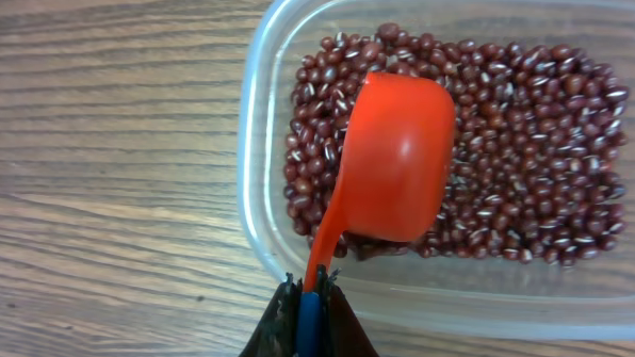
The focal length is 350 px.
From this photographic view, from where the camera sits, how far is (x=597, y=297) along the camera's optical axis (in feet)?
0.560

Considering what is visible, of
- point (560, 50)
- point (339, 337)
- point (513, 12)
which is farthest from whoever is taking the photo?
point (513, 12)

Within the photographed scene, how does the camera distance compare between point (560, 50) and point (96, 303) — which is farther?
point (96, 303)

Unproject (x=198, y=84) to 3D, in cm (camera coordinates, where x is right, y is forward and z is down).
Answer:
(-6.5, 18.8, -5.1)

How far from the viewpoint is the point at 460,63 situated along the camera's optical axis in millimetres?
144

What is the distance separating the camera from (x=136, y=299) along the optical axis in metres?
0.188

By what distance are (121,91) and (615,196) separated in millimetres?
241

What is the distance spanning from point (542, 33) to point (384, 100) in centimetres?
12.8

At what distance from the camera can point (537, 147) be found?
0.145 metres

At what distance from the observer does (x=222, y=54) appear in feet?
0.617

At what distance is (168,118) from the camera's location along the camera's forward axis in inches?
7.45

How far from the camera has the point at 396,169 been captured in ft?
0.339

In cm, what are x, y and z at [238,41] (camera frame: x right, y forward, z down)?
(-4.3, 18.8, -7.5)

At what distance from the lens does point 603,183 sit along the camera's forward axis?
139 millimetres

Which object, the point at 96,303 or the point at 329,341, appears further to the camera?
the point at 96,303

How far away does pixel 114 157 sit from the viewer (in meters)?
0.191

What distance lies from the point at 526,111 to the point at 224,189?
0.486ft

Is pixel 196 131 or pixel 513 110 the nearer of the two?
pixel 513 110

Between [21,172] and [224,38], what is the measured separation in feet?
0.450

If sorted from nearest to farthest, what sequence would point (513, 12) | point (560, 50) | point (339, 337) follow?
point (339, 337), point (560, 50), point (513, 12)

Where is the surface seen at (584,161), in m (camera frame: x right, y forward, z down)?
(0.111, 0.142, -0.007)

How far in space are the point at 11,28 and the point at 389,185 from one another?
9.25 inches
